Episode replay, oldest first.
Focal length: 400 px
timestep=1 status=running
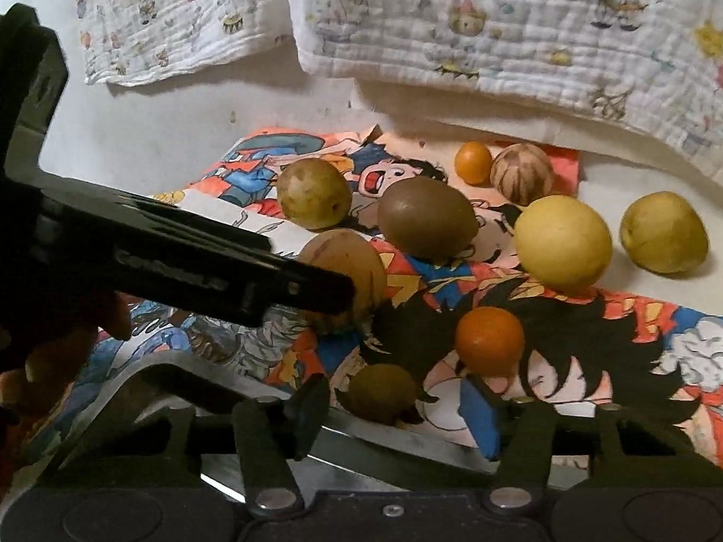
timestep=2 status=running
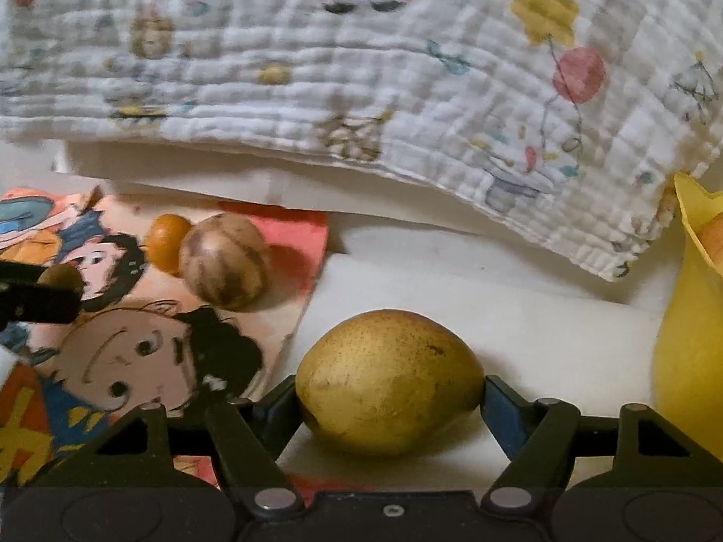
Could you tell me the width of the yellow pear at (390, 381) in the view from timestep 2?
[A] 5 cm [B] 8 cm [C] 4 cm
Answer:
A
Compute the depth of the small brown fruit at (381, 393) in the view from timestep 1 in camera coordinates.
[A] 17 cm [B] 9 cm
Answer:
A
